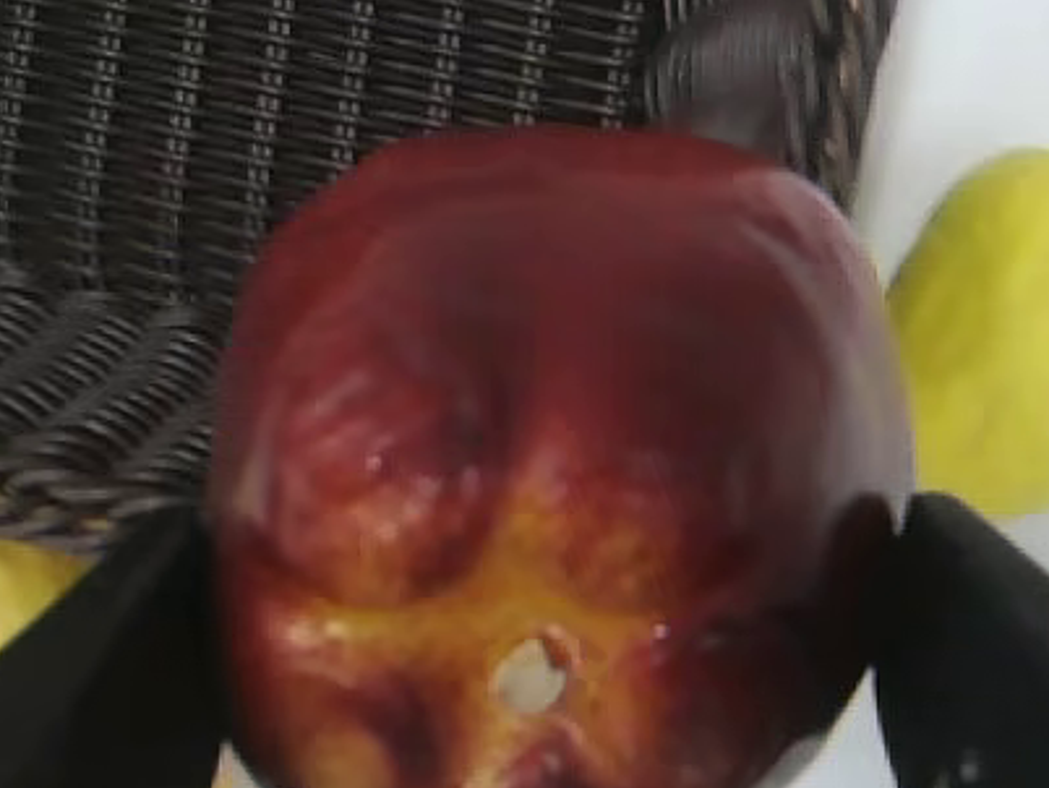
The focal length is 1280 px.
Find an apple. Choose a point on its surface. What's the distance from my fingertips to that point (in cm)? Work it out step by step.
Where the fingertips would meet: at (559, 610), depth ≈ 12.1 cm
Apple: at (554, 510), depth ≈ 9.0 cm
Forward = object depth - fingertip depth = 9.0 - 12.1 = -3.1 cm
Right of the fingertips ≈ 0.0 cm
Down from the fingertips ≈ -1.4 cm
Total distance = sqrt(forward^2 + right^2 + down^2) = sqrt((-3.1)^2 + 0.0^2 + (-1.4)^2) = 3.4 cm
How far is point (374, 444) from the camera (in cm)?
9.0
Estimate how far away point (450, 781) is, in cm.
9.5
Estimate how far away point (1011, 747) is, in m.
0.092
